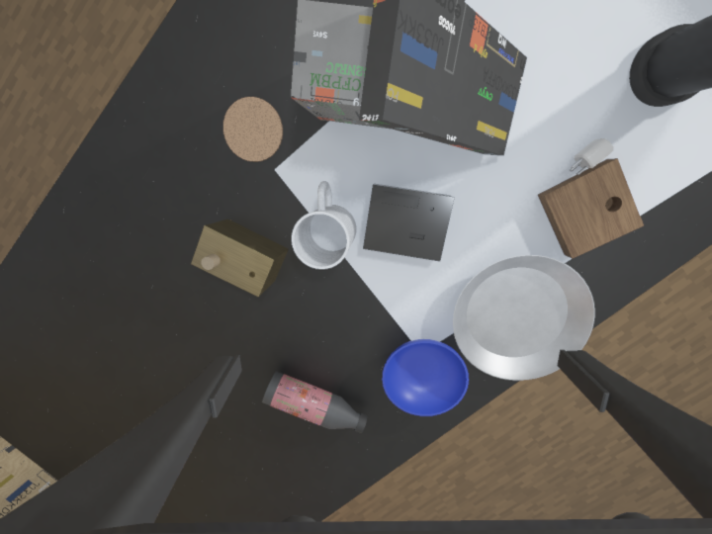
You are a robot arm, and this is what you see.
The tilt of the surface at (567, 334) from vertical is 47 degrees.
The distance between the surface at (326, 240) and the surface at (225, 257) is 15 centimeters.
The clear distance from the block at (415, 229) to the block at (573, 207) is 13 centimeters.
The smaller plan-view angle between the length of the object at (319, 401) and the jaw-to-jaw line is 23 degrees.
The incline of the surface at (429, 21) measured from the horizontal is 50 degrees.
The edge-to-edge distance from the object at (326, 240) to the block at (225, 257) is 4 centimeters.
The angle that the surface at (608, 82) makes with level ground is 0 degrees.
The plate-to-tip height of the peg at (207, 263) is 2 centimeters.
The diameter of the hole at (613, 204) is 2 centimeters.
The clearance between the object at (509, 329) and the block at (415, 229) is 6 centimeters.
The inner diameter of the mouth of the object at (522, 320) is 20 centimeters.
